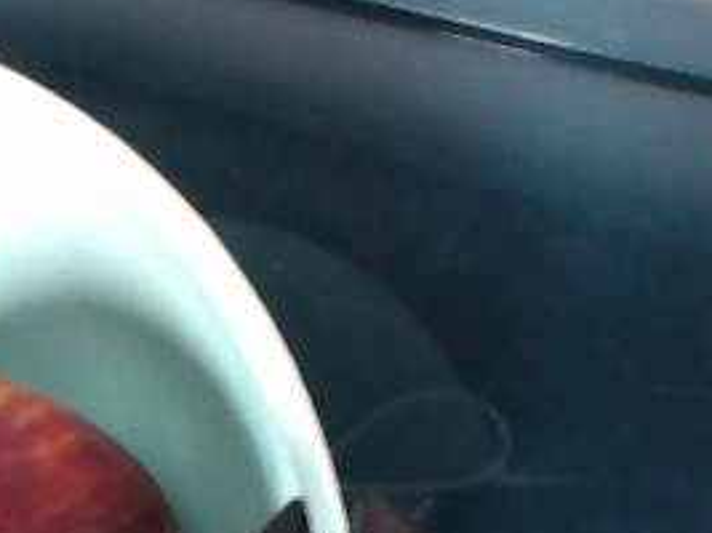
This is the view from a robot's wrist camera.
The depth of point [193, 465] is 13.7 centimeters.
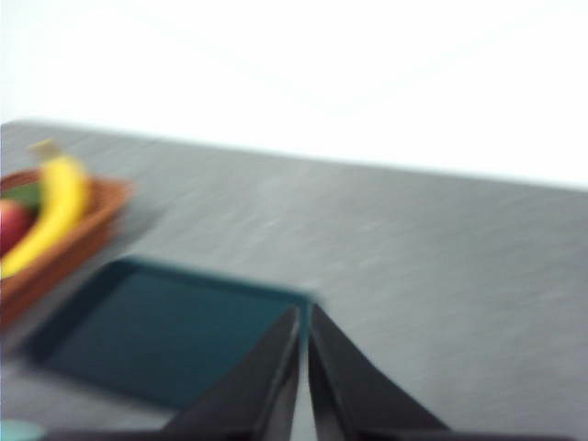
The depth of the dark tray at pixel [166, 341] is 41.6 centimeters.
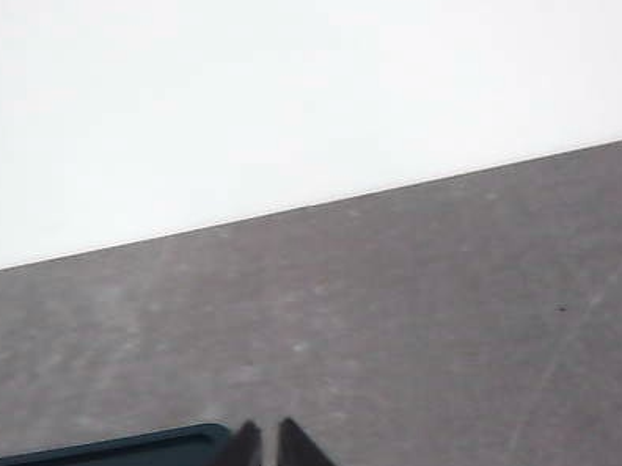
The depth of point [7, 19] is 68.4 centimeters.
